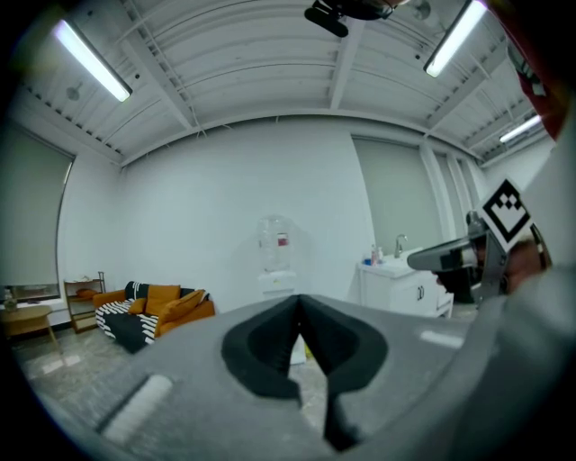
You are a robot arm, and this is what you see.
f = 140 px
which one is more distant the spot at (368, 259) or the spot at (390, 202)
Answer:
spot at (390, 202)
which one is more distant the spot at (277, 239) or the spot at (208, 187)
Answer:
spot at (208, 187)
Along the viewing direction, how far away is the spot at (203, 219) in cm? Number only.
Answer:
143
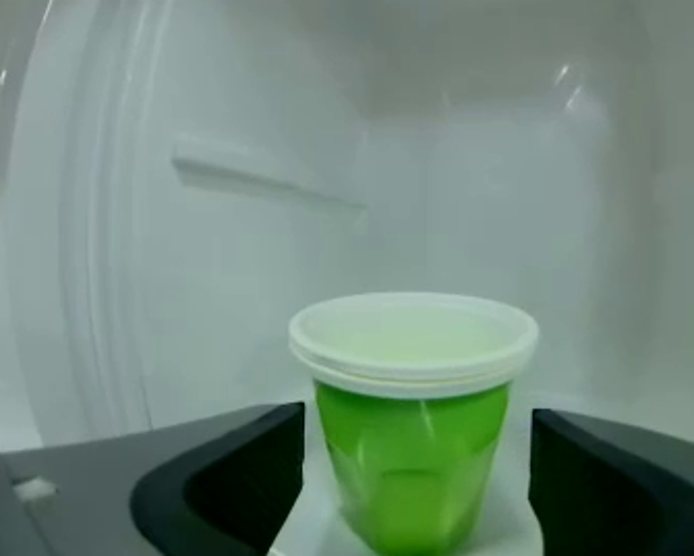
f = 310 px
which one is more distant the spot at (651, 92) or the spot at (322, 119)
Answer:
spot at (322, 119)
which one is more distant the spot at (477, 86) or the spot at (655, 229)
Answer:
spot at (477, 86)
Along the viewing direction, how far away is the spot at (659, 301) in cm? Number only.
Answer:
11
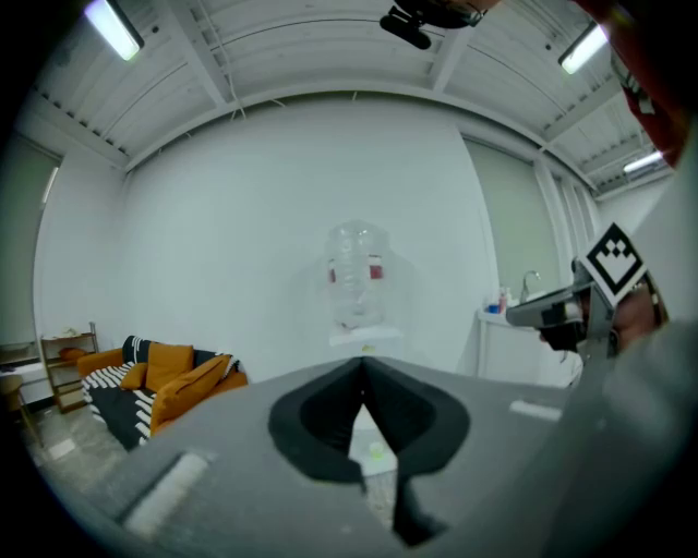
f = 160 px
which one is more distant the spot at (429, 358) or the spot at (486, 159)
Answer:
spot at (486, 159)
Along the viewing direction, how far away is the spot at (471, 180) in cm? Number only.
Answer:
108
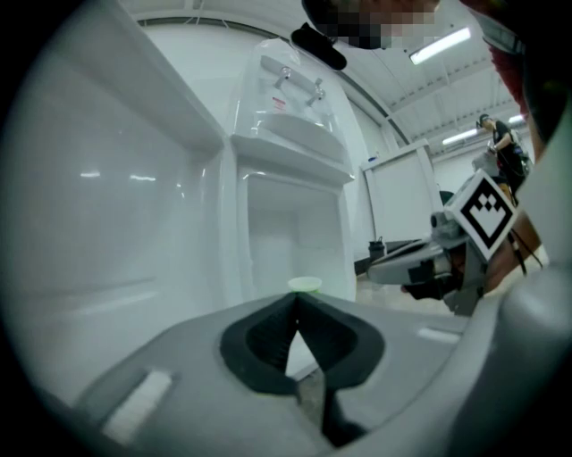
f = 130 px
which one is more distant the spot at (277, 118) or the spot at (307, 247)
Answer:
spot at (307, 247)
Along the viewing direction, how far away is the spot at (238, 291) in cm? Number only.
Answer:
15
